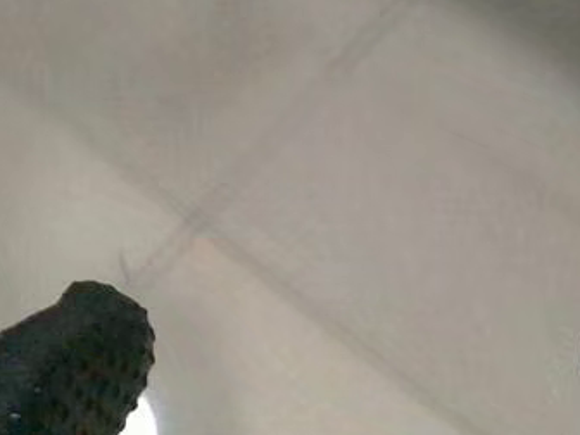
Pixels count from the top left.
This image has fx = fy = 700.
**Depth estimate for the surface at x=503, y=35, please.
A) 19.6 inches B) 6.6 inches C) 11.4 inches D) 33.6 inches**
D)

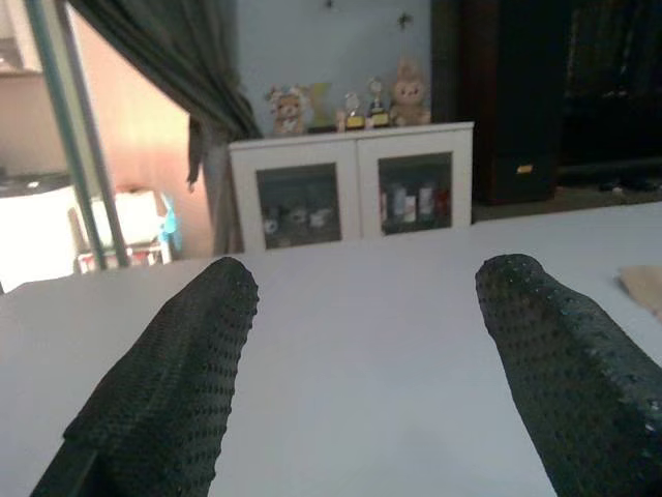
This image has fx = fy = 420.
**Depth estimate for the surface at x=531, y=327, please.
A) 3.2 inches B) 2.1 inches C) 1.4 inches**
A)

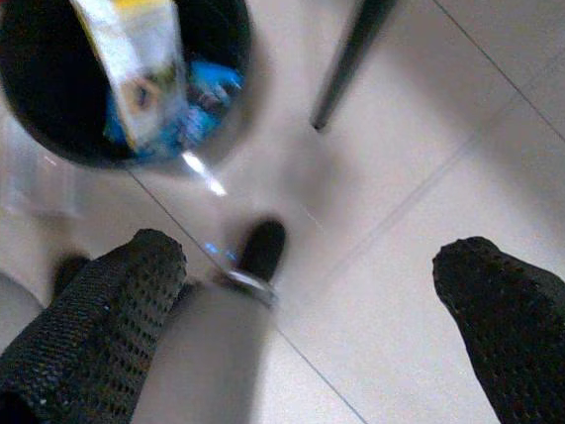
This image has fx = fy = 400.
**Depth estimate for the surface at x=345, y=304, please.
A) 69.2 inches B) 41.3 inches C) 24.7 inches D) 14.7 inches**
C)

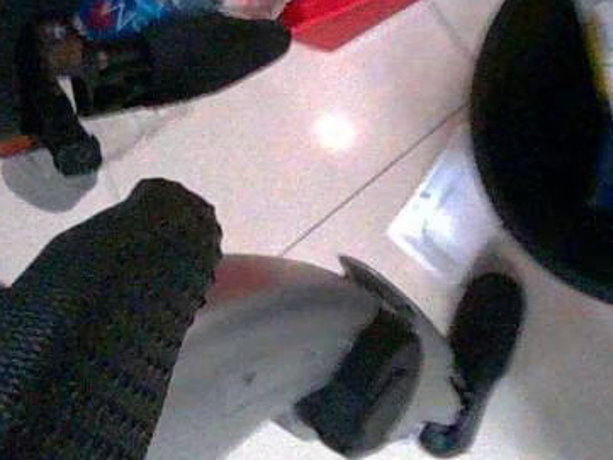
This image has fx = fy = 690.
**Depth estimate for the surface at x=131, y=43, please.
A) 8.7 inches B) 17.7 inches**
A)

